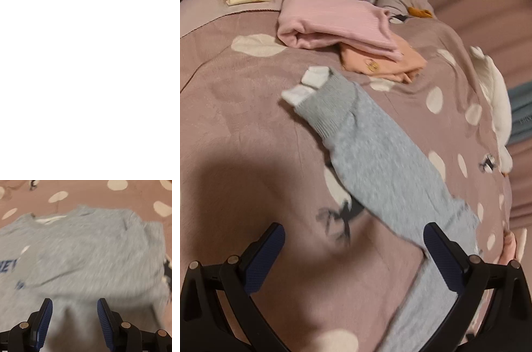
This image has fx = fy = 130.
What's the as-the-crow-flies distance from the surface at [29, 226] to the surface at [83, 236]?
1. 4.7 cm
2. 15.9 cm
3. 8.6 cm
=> 2
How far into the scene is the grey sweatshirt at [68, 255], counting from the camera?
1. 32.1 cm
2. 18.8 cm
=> 2
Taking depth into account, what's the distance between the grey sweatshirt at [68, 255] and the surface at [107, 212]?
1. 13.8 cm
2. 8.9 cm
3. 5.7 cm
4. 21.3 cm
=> 1
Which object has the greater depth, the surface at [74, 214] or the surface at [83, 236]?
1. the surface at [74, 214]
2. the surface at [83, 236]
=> 1
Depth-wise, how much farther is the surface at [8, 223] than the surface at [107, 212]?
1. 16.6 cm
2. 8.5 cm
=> 2
